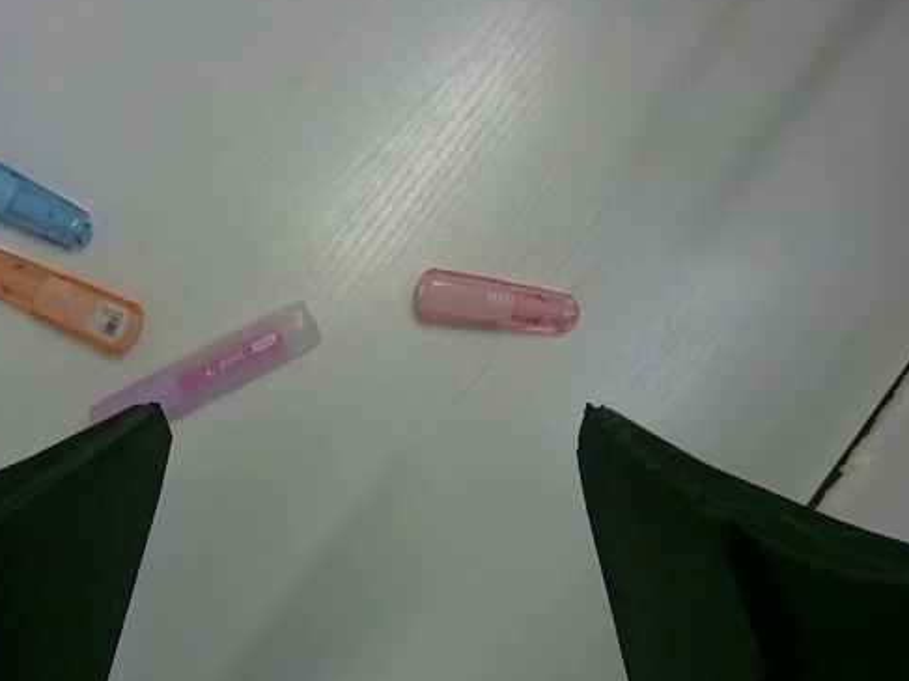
- Counting everything to the gripper's right as seen by the camera, is the pink marker at <286, 334> one of the things counted?
- No.
- Sideways bump of the pink marker at <286, 334> with the gripper: leading edge is right or left, camera view?
- Left.
- If the frame stays fixed, which way must the picture move to put the orange marker at <103, 319> in the centre, right or left?
- Right.
